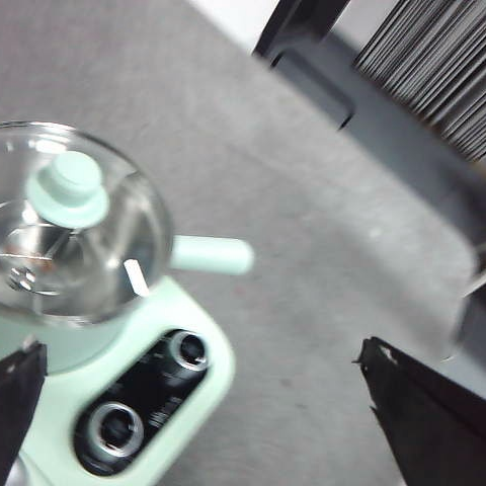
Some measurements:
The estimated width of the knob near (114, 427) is 4 cm.
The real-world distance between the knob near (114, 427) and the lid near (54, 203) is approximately 15 cm.
